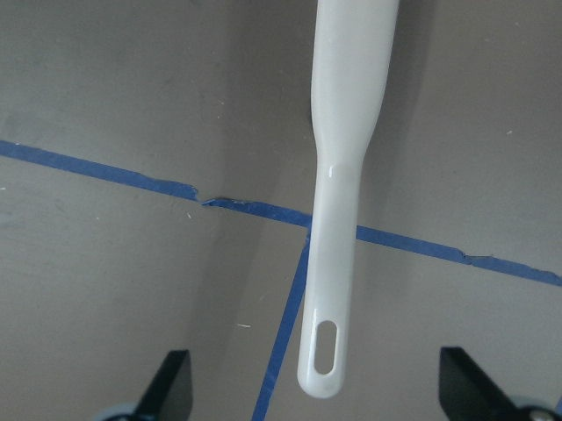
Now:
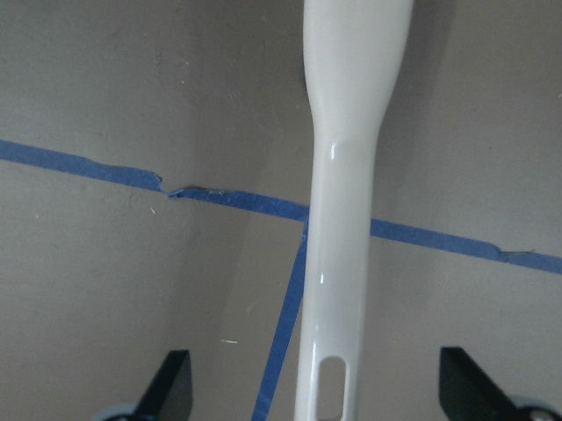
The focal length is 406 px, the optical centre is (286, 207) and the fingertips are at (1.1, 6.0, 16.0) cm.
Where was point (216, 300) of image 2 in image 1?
[235, 290]
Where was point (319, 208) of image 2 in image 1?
[319, 215]
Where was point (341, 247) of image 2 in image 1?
[335, 242]
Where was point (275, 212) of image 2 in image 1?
[285, 219]
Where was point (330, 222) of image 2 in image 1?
[327, 224]
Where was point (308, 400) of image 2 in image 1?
[309, 354]
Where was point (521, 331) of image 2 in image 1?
[483, 323]
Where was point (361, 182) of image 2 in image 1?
[350, 196]
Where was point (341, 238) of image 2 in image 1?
[335, 236]
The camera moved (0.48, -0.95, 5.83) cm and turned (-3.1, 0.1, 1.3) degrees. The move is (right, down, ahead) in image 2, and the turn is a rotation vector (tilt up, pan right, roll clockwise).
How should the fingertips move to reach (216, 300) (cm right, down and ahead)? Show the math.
Match in image 1: (235, 290)
Lens distortion: small
With the camera's turn undone = (235, 290) rotated by (3.1, -0.1, -1.3) degrees = (236, 268)
Parallax in y = 268 - 300 = -32 px
Pixels from centre = 268 - 207 = 61 px
Depth = (focal length · move down - pixels from centre · move ahead) / parallax = (406 · (-0.95) - 61 · 5.83) / (-32) = (-385.7 - 355.63) / (-32) = -741.33 / (-32) = 23.2 cm
Right of the camera = (x - centre x) · depth / focal length = (216 - 286) · 23.2 / 406 = -4.0 cm
Down from the camera = (y - centre y) · depth / focal length = (300 - 207) · 23.2 / 406 = 5.3 cm
From the fingertips = (right, down, depth) - fingertips = (-4.0, 5.3, 23.2) - (1.1, 6.0, 16.0) = (-5.1, -0.7, 7.2) cm
Between the fingers? no
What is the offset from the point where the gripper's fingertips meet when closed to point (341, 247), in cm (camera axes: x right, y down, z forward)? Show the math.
Match in image 1: (335, 242)
Lens distortion: small
With the camera's turn undone = (335, 242) rotated by (3.1, -0.1, -1.3) degrees = (335, 219)
Parallax in y = 219 - 247 = -28 px
Pixels from centre = 219 - 207 = 12 px
Depth = (focal length · move down - pixels from centre · move ahead) / parallax = (406 · (-0.95) - 12 · 5.83) / (-28) = (-385.7 - 69.96) / (-28) = -455.66 / (-28) = 16.3 cm
Right of the camera = (x - centre x) · depth / focal length = (341 - 286) · 16.3 / 406 = 2.2 cm
Down from the camera = (y - centre y) · depth / focal length = (247 - 207) · 16.3 / 406 = 1.6 cm
From the fingertips = (right, down, depth) - fingertips = (2.2, 1.6, 16.3) - (1.1, 6.0, 16.0) = (1.1, -4.4, 0.3) cm
Between the fingers? no
